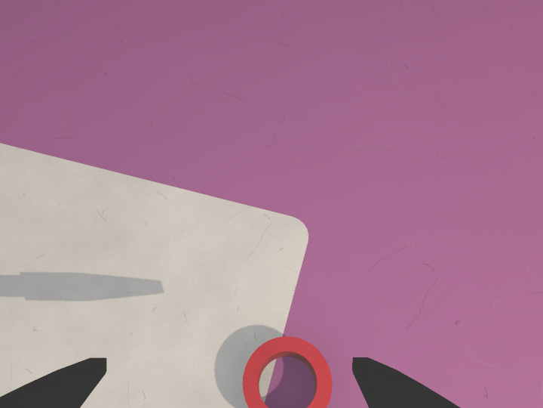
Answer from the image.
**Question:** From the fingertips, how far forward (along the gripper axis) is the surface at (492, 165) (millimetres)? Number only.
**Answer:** 160

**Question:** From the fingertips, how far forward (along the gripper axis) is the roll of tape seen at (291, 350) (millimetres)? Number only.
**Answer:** 85

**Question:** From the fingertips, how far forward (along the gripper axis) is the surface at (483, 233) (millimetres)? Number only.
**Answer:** 135

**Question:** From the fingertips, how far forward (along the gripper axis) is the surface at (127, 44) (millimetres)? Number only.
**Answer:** 233

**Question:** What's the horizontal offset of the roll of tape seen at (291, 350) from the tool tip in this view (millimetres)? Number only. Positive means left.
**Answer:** -28

